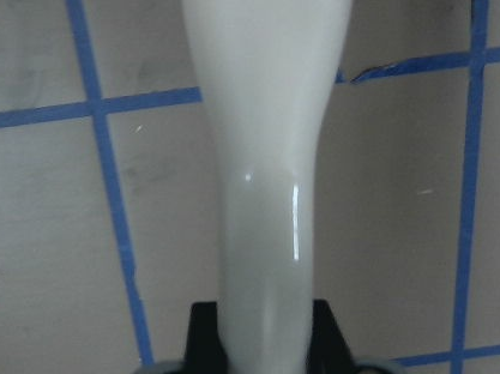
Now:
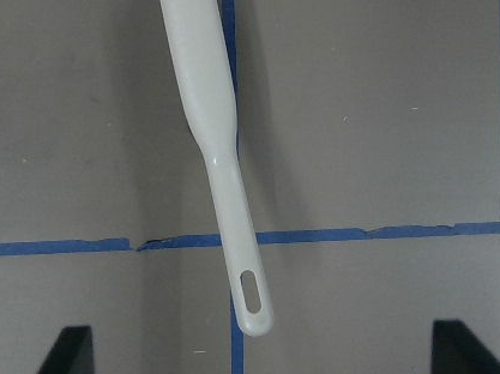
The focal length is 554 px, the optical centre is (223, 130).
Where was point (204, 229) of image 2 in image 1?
[439, 48]
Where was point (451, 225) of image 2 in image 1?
out of view
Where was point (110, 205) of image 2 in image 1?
hidden
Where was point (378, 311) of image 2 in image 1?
out of view
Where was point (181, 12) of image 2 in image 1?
out of view
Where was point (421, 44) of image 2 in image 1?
out of view
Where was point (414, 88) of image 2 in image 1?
out of view
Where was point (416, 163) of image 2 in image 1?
out of view
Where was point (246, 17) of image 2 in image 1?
out of view
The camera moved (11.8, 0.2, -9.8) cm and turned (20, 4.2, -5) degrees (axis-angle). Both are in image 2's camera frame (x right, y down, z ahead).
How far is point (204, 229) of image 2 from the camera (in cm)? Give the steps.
In image 1: (439, 48)
Lens distortion: small
With the camera's turn undone = (439, 48) rotated by (-20, -4.2, 5) degrees = (394, 260)
Disparity in x = 394 - 204 = 190 px
Pixels from centre = 394 - 223 = 171 px
Depth = (focal length × move right - pixels from centre × move ahead) / disparity = (554 × 11.8 - 171 × (-9.8)) / 190 = (6537.2 - (-1675.8)) / 190 = 8213 / 190 = 43.2 cm
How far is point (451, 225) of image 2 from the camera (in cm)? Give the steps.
In image 1: out of view, so can't triangulate
Depth ≈ 45.7 cm
